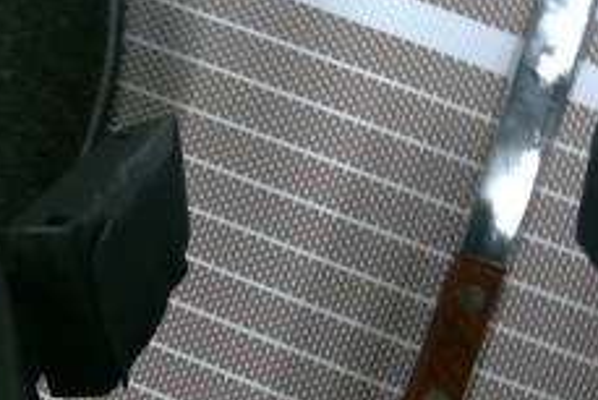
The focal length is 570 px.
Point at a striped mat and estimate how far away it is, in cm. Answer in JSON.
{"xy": [340, 61], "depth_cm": 15.4}
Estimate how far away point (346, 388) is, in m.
0.153
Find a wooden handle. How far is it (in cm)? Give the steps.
Pixel: (440, 372)
Endpoints: (413, 369), (464, 388)
Apparent span = √((464 - 413)² + (388 - 369)²) = 54 px
Physical span ≈ 1.4 cm
Distance from the camera = focal length × physical span / apparent span = 570 × 1.4 / 54 = 14.8 cm
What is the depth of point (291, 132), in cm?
15.4
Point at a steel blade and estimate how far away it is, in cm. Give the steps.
Pixel: (539, 82)
Endpoints: (521, 58), (573, 75)
Apparent span = √((573 - 521)² + (75 - 58)²) = 55 px
Physical span ≈ 1.4 cm
Distance from the camera = focal length × physical span / apparent span = 570 × 1.4 / 55 = 14.5 cm
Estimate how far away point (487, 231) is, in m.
0.147
